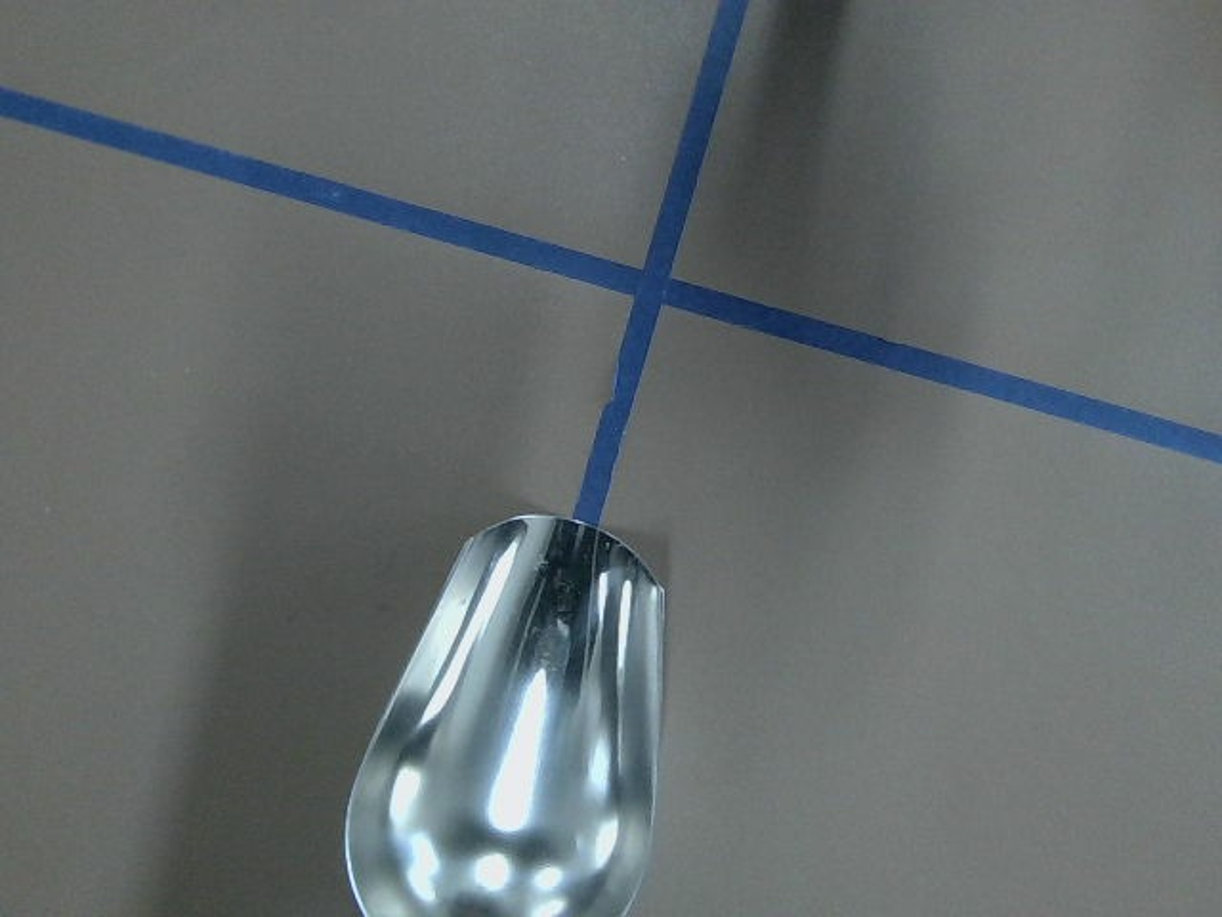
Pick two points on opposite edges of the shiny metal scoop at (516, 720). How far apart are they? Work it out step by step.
True span ≈ 9.1 cm
Edges: (387, 711), (657, 730)
Span in the image = √((657 - 387)² + (730 - 711)²) = 271 px
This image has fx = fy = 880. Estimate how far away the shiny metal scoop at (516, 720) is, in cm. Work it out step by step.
Depth = focal length · true span / span in the image = 880 · 9.1 / 271 = 29.5 cm
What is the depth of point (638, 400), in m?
0.318
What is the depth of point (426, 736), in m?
0.288
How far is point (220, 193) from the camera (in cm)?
31.4
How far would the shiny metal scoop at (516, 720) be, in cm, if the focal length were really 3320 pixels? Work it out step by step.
Depth = focal length · true span / span in the image = 3320 · 9.1 / 271 = 111.5 cm
